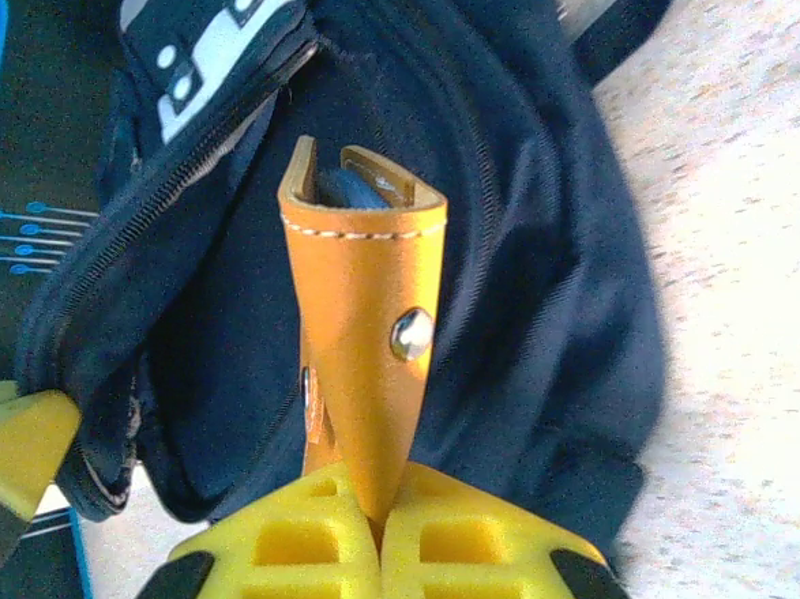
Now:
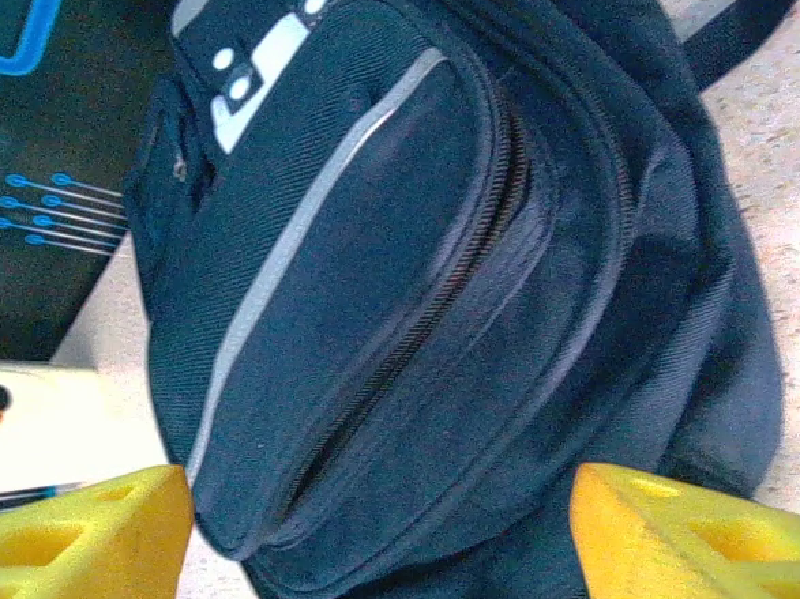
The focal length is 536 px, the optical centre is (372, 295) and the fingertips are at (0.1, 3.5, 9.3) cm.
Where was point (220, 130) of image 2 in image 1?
[166, 131]
